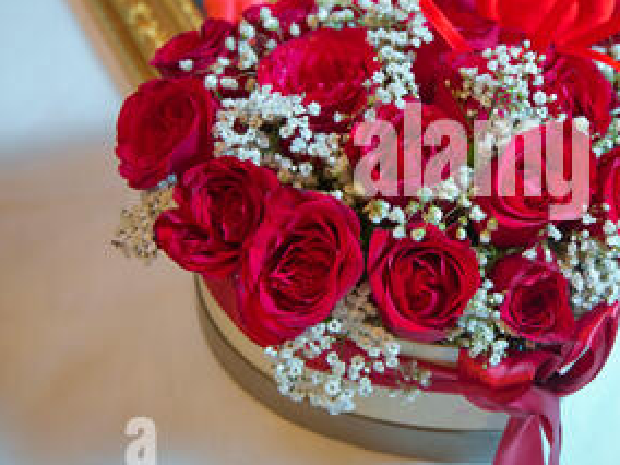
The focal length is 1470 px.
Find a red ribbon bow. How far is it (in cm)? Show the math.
Location: (505, 391)
Endpoints: (212, 295), (557, 404)
Size in pixels = √((557 − 212)² + (404 − 295)²) = 362 px
Actual size ≈ 16.8 cm
Depth = focal length × actual size ÷ size in pixels = 1470 × 16.8 ÷ 362 = 68.2 cm
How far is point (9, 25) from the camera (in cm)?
98.4
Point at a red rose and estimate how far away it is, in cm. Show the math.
Location: (297, 265)
Endpoints: (258, 343), (330, 197)
Size in pixels = √((330 − 258)² + (343 − 197)²) = 163 px
Actual size ≈ 7.1 cm
Depth = focal length × actual size ÷ size in pixels = 1470 × 7.1 ÷ 163 = 64.0 cm
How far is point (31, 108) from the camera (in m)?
0.919
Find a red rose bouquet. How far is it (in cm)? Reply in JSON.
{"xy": [431, 177], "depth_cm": 65.6}
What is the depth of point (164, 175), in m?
0.675
